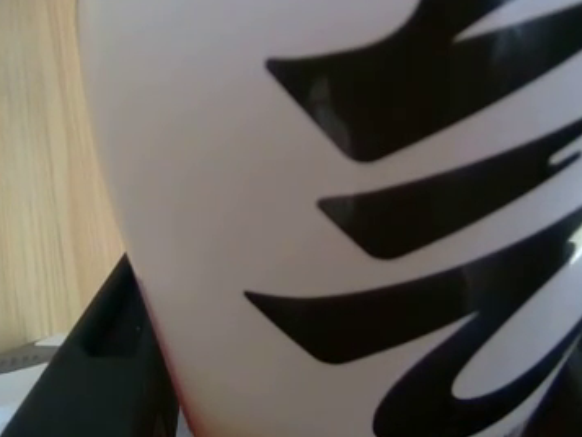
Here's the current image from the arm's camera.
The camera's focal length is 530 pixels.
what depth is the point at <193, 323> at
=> The depth is 0.066 meters.
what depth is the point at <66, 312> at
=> The depth is 0.210 meters.
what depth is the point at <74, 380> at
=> The depth is 0.076 meters.
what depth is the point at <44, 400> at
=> The depth is 0.073 meters.
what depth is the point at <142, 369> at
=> The depth is 0.078 meters.
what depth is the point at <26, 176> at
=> The depth is 0.192 meters.
